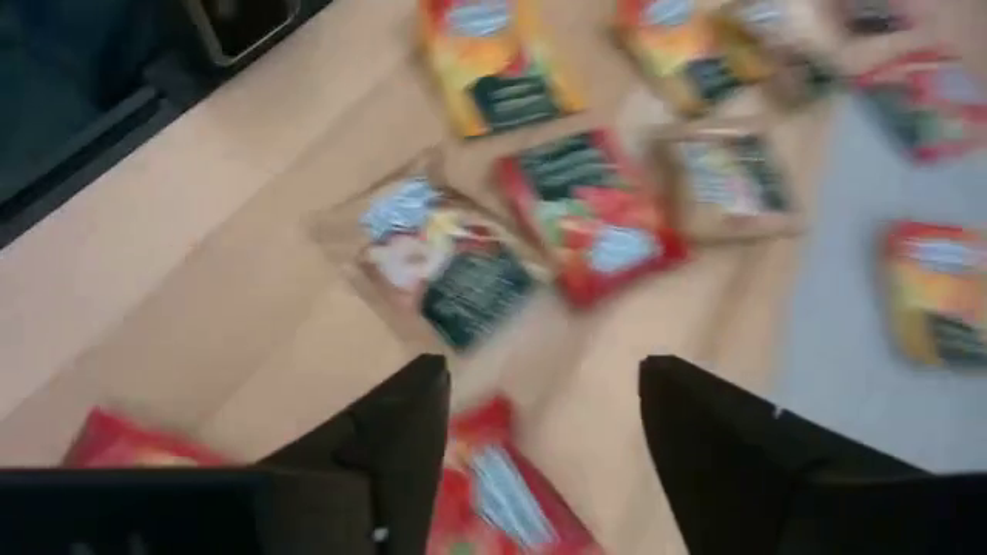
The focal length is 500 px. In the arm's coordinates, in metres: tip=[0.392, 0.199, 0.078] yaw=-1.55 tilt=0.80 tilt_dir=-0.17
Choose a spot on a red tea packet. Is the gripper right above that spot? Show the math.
Red tea packet: pixel (501, 494)
Going straight down, the gripper lands at: (490, 412)
Gap right in the picture ≈ 0.004 m
Gap up in the picture ≈ -0.026 m
Picture right, in the arm's axes = (cos(yaw), sin(yaw)) = (cos(-1.55), sin(-1.55)) = (0.021, -1.000)
Picture up, in the arm's axes = (-sin(yaw), cos(yaw)) = (1.000, 0.021)
Move = gap right × picture right + gap up × picture up = 0.004 × (0.021, -1.000) + (-0.026) × (1.000, 0.021) = (-0.026, -0.005) m
Goal = tip + move = (0.392, 0.199) + (-0.026, -0.005) = (0.366, 0.194) m
Length of the move = √((-0.026)² + (-0.005)²) = 0.026 m
Lined up (within 0.02 m)? 0.026 ≥ 0.02, so no
